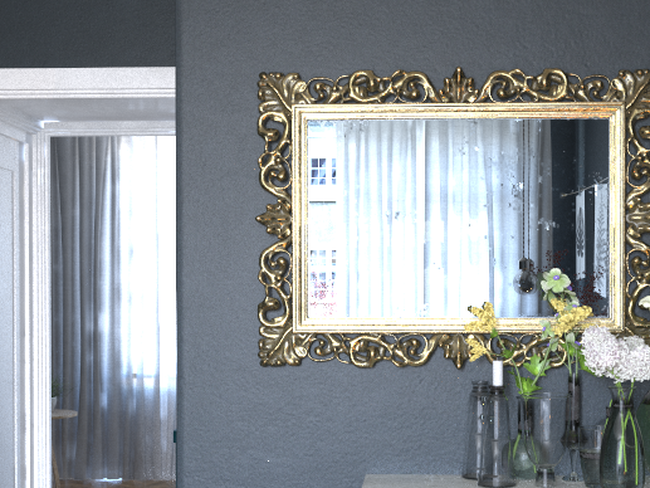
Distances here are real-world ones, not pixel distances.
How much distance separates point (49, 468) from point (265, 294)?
8.54 ft

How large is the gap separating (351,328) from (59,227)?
6373mm

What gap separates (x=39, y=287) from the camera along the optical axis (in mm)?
5113

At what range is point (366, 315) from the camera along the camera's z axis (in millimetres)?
2914

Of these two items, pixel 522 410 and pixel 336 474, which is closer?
pixel 522 410

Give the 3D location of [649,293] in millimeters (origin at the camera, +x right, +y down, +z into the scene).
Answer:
(848, 129, 2877)

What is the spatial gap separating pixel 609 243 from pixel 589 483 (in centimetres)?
63

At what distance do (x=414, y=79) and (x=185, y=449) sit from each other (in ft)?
3.77

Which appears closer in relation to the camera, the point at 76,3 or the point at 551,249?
the point at 551,249

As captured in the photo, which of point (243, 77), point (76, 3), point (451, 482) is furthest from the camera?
point (76, 3)

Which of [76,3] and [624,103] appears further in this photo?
[76,3]

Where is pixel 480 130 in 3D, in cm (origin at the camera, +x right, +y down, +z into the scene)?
(41, -30, 291)

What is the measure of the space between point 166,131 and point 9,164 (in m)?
0.70

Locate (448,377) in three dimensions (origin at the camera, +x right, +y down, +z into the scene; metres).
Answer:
(0.32, 0.35, 2.91)

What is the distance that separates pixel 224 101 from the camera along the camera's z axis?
9.82 ft

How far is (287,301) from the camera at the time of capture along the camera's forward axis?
115 inches

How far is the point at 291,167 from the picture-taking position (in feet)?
9.64

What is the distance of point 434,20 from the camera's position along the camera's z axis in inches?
116

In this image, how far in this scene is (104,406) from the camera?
8.79 metres

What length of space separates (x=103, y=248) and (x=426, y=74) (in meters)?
6.25

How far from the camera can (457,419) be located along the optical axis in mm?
2902

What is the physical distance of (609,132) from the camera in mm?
2885

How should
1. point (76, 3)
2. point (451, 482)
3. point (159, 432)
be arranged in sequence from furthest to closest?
point (159, 432) → point (76, 3) → point (451, 482)
